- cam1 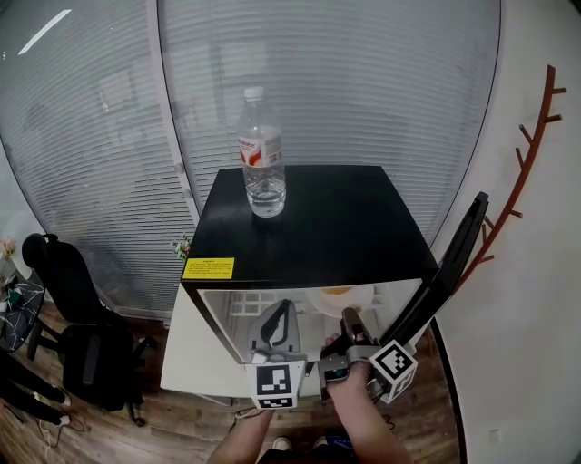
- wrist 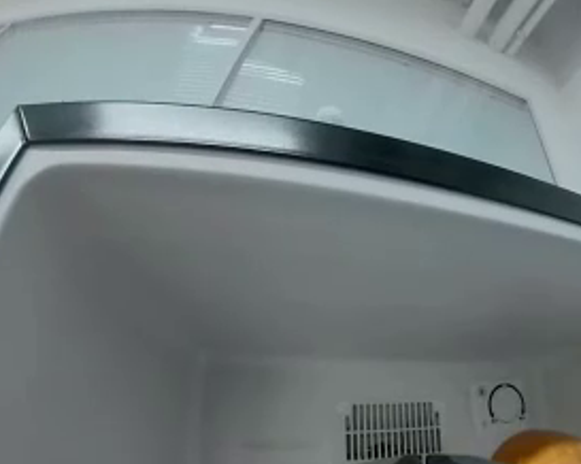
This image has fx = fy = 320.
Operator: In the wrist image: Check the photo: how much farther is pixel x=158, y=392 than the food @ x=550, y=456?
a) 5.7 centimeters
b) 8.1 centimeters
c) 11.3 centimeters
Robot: b
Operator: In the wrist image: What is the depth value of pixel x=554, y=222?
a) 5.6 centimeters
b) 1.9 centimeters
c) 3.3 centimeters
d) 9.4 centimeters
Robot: d
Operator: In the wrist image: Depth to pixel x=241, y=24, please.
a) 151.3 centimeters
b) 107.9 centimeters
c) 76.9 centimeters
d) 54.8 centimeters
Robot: b
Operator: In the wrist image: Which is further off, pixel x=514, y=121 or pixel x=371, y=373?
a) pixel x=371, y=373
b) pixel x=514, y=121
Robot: b
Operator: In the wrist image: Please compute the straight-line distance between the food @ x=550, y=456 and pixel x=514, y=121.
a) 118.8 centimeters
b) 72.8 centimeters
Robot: a
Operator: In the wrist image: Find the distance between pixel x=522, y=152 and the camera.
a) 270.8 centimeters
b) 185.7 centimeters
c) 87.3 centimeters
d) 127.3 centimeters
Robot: c
